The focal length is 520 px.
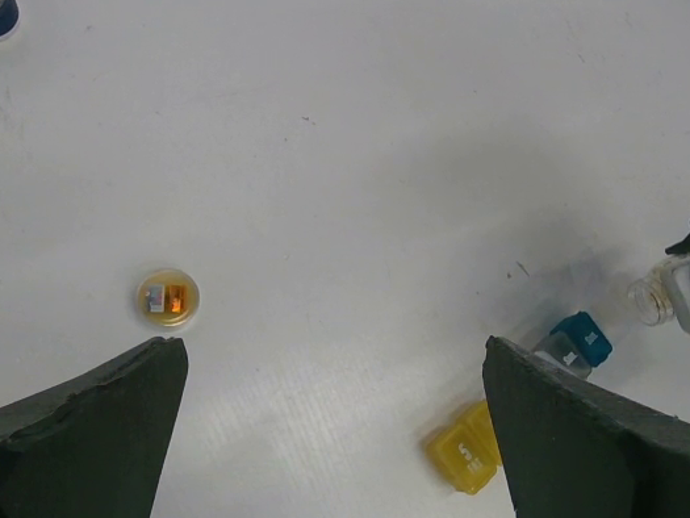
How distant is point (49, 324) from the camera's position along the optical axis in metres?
0.309

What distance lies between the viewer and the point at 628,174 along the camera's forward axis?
51.0 cm

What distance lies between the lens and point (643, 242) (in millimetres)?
484

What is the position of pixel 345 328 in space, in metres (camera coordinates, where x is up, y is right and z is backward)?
(-0.050, 0.000, -0.366)

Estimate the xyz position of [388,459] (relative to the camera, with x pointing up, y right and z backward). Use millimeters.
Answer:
(-136, 29, -343)

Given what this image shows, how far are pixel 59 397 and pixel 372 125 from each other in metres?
0.378

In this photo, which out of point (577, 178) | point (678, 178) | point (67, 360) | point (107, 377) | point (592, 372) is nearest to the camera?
point (107, 377)

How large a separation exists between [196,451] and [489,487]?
0.204 metres

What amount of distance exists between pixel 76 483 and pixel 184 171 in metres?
0.311

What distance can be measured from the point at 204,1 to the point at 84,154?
171 mm

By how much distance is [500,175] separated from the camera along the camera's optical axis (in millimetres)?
459

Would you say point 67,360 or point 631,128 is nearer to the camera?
point 67,360

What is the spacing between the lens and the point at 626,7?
1.981 feet

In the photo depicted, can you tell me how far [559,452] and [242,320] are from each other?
0.895 feet

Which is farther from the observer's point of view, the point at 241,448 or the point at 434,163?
the point at 434,163

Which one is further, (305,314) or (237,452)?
(305,314)

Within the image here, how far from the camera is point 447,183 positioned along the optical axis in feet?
1.441

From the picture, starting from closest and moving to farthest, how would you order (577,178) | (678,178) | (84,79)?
1. (84,79)
2. (577,178)
3. (678,178)

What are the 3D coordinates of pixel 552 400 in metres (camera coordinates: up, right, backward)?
(-0.028, 0.041, -0.100)

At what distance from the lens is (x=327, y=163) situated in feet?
1.345

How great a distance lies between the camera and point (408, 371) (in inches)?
14.55

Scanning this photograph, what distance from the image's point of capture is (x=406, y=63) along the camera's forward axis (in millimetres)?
472

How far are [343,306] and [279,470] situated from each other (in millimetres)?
119
